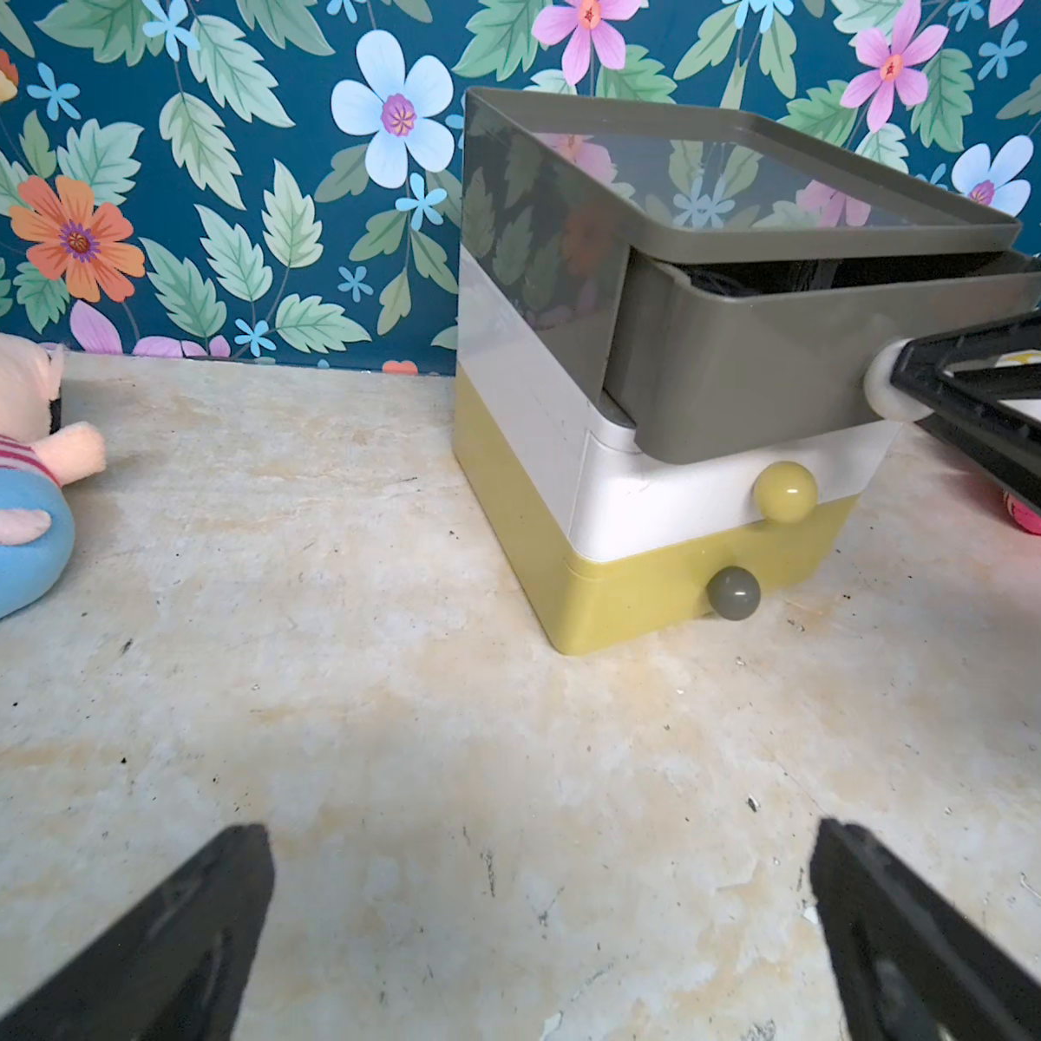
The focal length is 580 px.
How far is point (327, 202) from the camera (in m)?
0.457
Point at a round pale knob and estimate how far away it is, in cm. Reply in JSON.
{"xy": [785, 486], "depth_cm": 28.7}
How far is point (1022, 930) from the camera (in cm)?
26.1
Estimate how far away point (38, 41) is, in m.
0.379
